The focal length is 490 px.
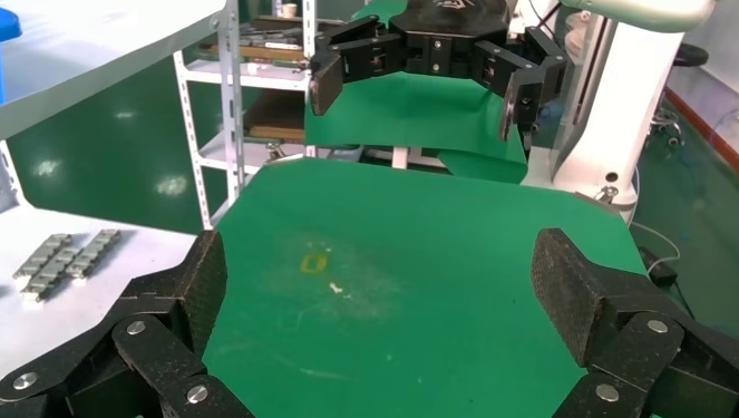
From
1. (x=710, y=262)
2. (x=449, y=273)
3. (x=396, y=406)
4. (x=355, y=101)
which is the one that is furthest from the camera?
(x=710, y=262)

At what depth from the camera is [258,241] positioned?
0.70 metres

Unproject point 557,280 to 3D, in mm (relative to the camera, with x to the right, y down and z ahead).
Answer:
(53, 20, 140)

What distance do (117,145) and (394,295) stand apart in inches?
112.79

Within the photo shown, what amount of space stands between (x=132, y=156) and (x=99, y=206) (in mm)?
522

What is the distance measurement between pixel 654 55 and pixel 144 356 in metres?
2.70

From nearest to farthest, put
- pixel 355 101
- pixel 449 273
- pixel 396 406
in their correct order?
pixel 396 406
pixel 449 273
pixel 355 101

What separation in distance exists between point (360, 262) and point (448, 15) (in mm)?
412

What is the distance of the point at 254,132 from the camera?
2162 mm

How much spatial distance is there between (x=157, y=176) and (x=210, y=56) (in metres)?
0.91

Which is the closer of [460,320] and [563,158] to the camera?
[460,320]

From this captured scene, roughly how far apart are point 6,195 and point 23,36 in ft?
2.23

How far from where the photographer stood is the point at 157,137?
306.9cm

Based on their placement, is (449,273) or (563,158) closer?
(449,273)

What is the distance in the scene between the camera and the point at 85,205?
7.928ft

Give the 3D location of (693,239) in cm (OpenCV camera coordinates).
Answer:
(184.5, 17.2, 284.8)

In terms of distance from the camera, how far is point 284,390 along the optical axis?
49.7cm

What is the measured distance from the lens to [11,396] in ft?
0.28

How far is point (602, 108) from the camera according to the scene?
8.291 feet

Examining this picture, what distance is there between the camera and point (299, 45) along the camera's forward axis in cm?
209.1

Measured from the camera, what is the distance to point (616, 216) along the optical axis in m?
0.88

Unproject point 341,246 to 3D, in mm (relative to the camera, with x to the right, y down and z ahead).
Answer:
(-42, 56, 712)

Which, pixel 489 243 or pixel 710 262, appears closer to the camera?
pixel 489 243
